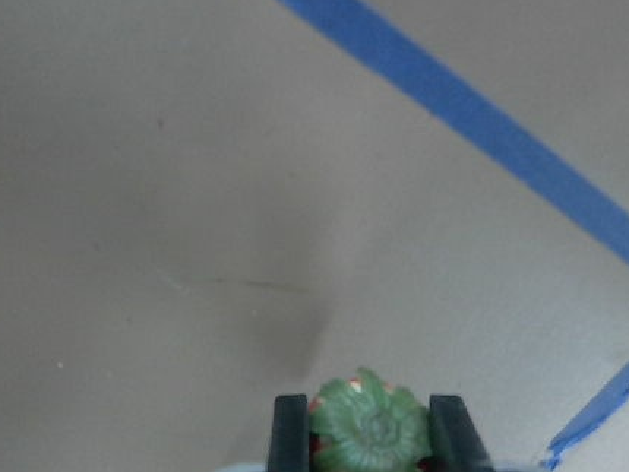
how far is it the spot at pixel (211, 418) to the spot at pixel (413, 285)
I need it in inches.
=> 2.6 in
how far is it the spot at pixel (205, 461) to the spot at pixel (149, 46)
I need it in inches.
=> 4.4 in
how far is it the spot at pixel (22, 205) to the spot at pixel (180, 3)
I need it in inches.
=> 2.2 in
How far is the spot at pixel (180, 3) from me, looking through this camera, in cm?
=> 14.2 cm
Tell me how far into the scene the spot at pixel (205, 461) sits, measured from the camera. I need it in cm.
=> 18.8 cm
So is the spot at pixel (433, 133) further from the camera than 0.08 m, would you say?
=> yes
